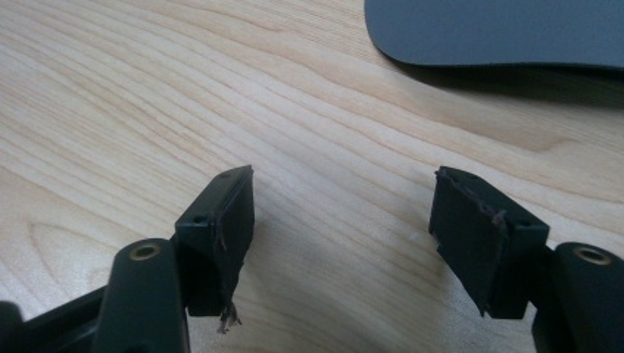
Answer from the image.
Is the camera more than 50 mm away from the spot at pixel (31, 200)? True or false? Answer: true
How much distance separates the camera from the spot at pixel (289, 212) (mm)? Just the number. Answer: 112
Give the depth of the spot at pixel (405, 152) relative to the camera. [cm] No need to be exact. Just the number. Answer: 12
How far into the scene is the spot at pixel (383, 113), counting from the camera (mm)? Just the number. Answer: 133
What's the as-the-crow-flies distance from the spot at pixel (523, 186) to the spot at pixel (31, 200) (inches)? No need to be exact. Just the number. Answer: 7
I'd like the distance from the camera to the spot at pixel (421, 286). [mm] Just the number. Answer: 99
